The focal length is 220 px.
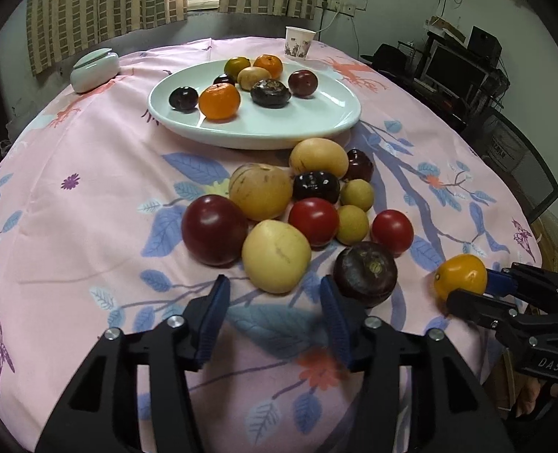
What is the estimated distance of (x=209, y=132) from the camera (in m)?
0.153

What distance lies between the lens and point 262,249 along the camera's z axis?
108mm

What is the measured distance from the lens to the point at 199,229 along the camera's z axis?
0.112 meters

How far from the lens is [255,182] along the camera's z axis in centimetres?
13.0

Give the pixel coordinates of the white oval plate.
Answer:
[311,126]

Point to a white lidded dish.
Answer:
(95, 69)

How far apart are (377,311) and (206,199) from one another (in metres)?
0.122

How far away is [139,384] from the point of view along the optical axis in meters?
0.080

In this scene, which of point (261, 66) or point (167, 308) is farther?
point (261, 66)

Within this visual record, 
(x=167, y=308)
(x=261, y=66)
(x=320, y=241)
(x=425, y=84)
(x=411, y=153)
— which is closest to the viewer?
(x=167, y=308)

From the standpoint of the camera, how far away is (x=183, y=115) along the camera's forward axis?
21.5 cm

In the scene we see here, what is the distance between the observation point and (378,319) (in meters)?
0.077

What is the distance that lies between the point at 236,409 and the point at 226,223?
0.317ft

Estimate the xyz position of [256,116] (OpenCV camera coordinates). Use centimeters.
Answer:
(-2.5, -12.4, 22.9)

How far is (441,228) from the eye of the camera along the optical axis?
0.171 metres

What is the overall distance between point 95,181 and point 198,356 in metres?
0.194

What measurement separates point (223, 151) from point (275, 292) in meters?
0.137

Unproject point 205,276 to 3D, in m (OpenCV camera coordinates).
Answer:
(-0.043, 0.030, 0.124)

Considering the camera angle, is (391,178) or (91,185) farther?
(391,178)
